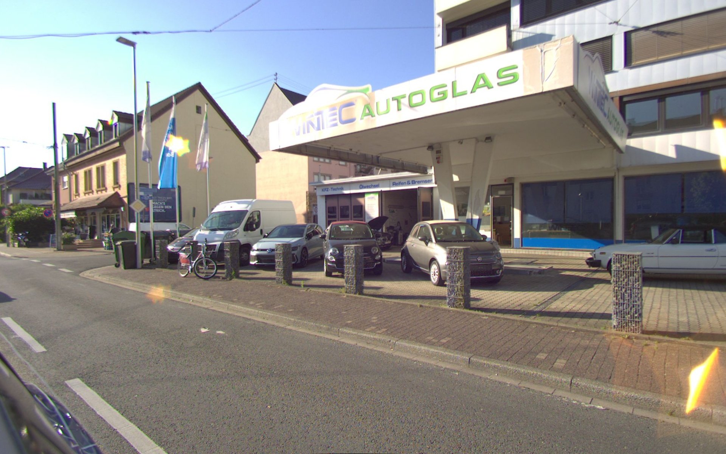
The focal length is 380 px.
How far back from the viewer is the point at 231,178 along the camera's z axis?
34059 millimetres

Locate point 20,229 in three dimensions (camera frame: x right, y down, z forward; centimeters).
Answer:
(-2982, 30, 3338)

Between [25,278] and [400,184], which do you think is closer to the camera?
[25,278]

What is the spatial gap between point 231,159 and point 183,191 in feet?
17.5

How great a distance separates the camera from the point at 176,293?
8.84m

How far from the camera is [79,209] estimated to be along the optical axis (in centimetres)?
2940

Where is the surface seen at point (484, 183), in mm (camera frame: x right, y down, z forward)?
(3891, -1260, 11536)

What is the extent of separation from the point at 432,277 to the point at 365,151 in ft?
20.2

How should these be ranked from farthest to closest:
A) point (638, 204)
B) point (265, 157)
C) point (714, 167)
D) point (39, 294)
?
point (265, 157), point (638, 204), point (714, 167), point (39, 294)

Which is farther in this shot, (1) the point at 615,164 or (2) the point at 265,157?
(2) the point at 265,157

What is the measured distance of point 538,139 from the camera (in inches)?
480

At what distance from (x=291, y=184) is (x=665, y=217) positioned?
3491 centimetres

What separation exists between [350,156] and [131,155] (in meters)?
21.5

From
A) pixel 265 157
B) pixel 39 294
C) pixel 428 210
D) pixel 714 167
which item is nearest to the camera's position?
pixel 39 294

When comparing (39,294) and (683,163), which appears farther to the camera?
(683,163)

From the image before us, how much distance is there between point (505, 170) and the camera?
16130 mm

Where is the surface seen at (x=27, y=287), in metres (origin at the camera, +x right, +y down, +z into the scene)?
(-9.37, 1.71, 10.70)

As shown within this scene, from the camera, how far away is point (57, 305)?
796 centimetres

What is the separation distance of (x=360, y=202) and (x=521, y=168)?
10019 mm

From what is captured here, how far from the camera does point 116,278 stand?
1189cm

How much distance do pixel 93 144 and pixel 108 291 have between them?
97.0 ft

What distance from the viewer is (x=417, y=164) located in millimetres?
16480

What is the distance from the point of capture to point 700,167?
12.7m
